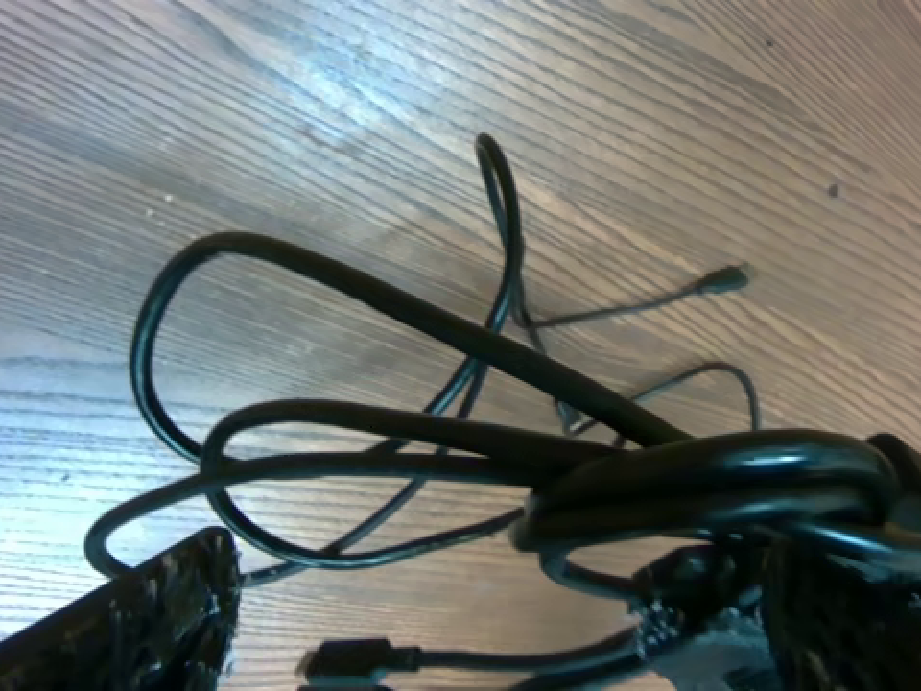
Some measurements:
[request] How far forward must the end effector still travel before its fingertips draw level with the small plug at [728, 279]?
[A] 158mm [B] 229mm [C] 331mm
[reply] [C] 331mm
[request] left or right of the jaws: the small plug at [728, 279]
[A] right [B] left
[reply] [A] right
